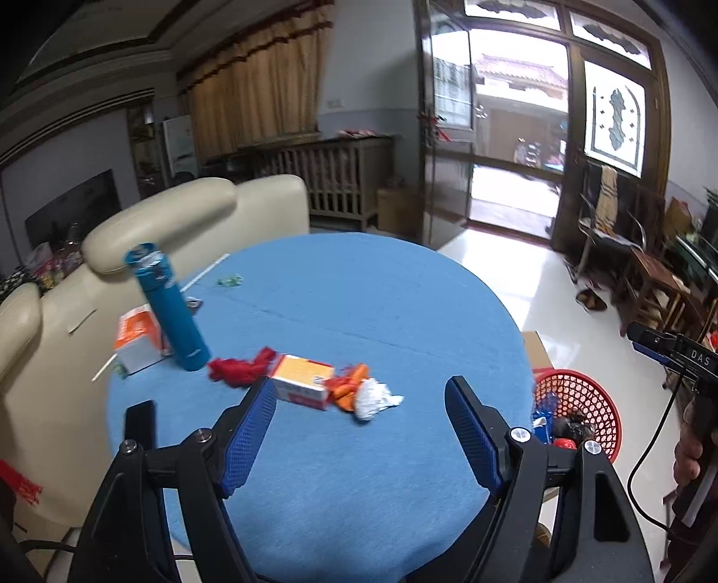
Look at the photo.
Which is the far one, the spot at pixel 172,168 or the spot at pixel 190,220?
the spot at pixel 172,168

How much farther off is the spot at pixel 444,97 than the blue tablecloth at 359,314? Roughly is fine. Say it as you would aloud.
eighty-six centimetres

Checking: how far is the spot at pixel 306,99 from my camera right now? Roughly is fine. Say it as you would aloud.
two hundred thirty centimetres

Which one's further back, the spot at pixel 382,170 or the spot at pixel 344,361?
the spot at pixel 382,170

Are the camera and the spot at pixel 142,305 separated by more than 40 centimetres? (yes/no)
yes

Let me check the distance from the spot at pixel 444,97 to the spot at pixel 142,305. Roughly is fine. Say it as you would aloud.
two hundred centimetres

